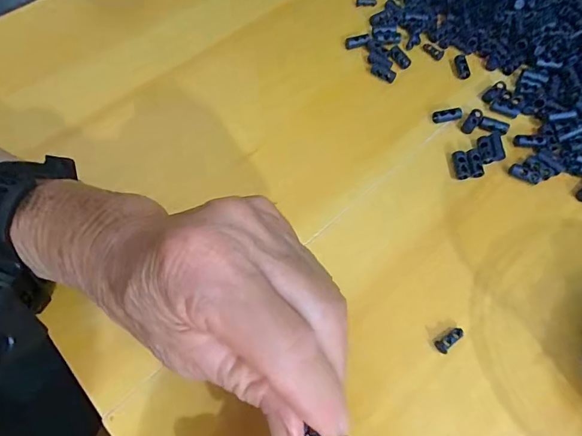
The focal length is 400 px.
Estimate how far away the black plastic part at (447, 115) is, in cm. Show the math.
Edge pixels: (431, 118), (463, 113)
Physical size ~ 2.2 cm
Size in pixels = sqrt((463 - 431)**2 + (118 - 113)**2) = 32 px
Depth = focal length * physical size / size in pixels = 400 * 2.2 / 32 = 27.5 cm
